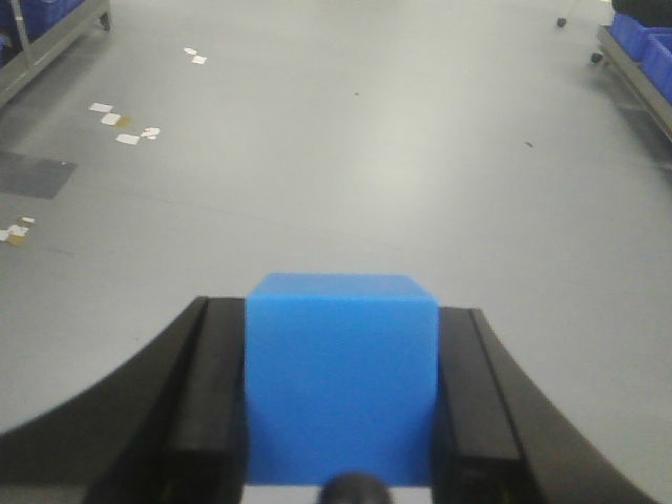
Q1. Between the bright blue block near (341, 387) and pixel (213, 38), what's the distance? Round it. Tell me briefly.
A1. Somewhere around 243 cm.

Q2. Between pixel (508, 61) and pixel (234, 227), what's the distance? Round it. Tell me briefly.
A2. Somewhere around 180 cm.

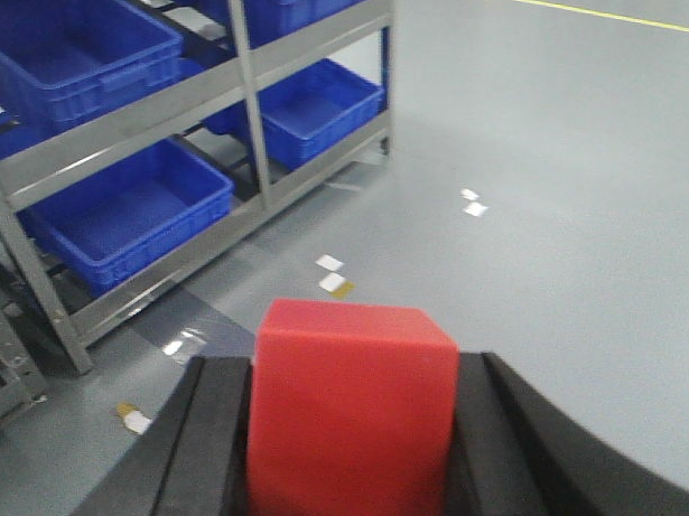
Q3. Between the bright red block near (354, 419) and the shelf near (184, 104), what's the distance? Round it. Tell me briefly.
A3. Somewhere around 126 cm.

Q4. Between pixel (396, 151) and pixel (646, 113), what's the distance? Round it. Tell me briefly.
A4. Somewhere around 96 cm.

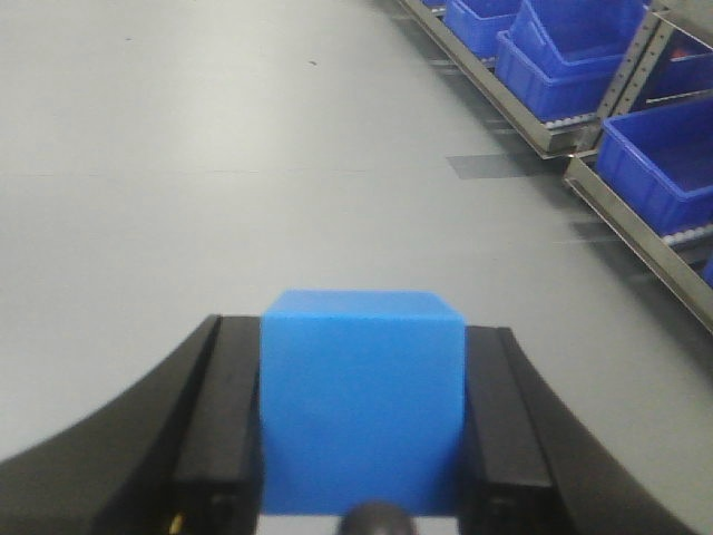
Q5. Between the blue block near (362, 397) and pixel (76, 196), what's the distance? Round it. Tell me briefly.
A5. Somewhere around 158 cm.

Q6. Between pixel (311, 165) and pixel (308, 69), what's the distance? Round it. Tell me briefly.
A6. Somewhere around 64 cm.

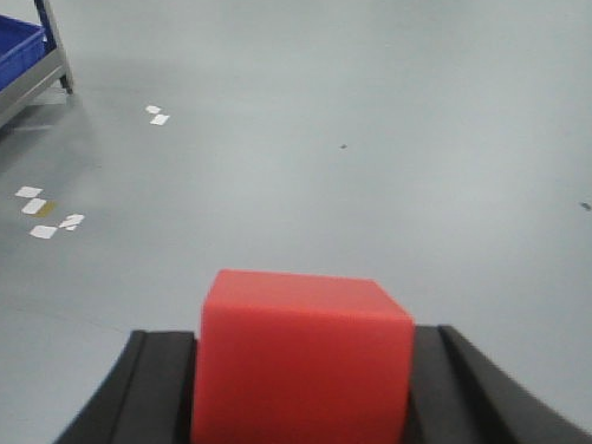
Q7. Between the red block near (303, 399) and pixel (396, 54), what's the distance? Round it. Tell me briefly.
A7. Somewhere around 233 cm.

Q8. Between pixel (417, 80) and pixel (99, 142), what's the distance? Round it. Tell me briefly.
A8. Somewhere around 114 cm.

